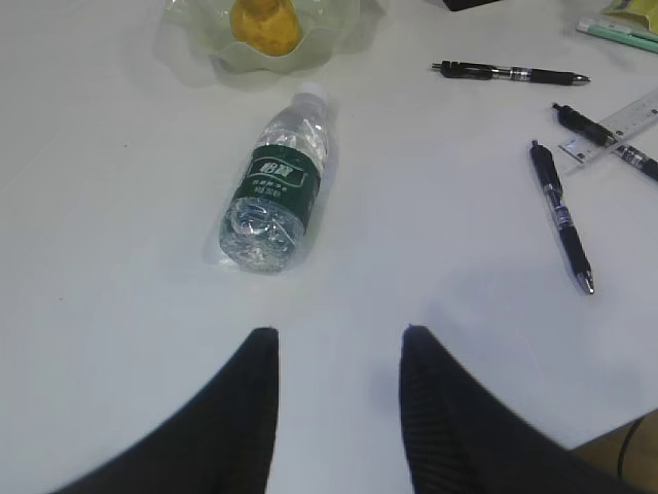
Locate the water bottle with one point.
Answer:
(275, 189)

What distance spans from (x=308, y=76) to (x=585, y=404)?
38.3 centimetres

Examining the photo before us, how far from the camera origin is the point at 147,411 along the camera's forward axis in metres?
0.346

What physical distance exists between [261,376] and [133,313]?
326 millimetres

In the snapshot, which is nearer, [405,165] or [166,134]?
[405,165]

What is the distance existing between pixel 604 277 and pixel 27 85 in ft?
1.940

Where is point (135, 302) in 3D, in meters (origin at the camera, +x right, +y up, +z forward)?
(-0.150, -0.056, 0.394)

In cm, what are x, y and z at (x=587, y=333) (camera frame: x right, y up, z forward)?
(17.6, -7.1, 34.9)

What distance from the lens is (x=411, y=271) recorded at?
386 mm

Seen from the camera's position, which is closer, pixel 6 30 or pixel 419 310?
pixel 419 310

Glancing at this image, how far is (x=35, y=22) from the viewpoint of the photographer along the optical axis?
2.050 feet

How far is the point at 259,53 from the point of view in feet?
1.620

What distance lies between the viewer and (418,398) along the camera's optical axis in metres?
0.099

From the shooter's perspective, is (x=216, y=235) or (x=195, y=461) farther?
(x=216, y=235)

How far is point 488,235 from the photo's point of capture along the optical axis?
1.306 feet

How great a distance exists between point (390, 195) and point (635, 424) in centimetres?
23.3

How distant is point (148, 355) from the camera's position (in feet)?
1.207

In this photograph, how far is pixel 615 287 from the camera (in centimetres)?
36.5
